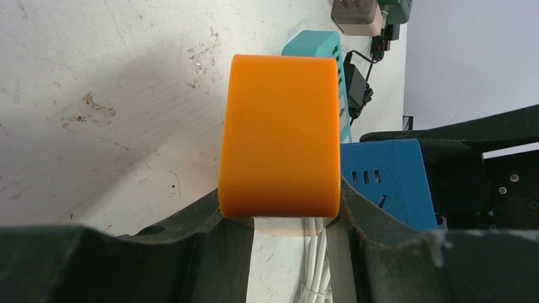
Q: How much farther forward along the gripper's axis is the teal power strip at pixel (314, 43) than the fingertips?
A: About 13.0 cm.
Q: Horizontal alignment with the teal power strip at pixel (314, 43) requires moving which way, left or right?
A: Going by the photo, right.
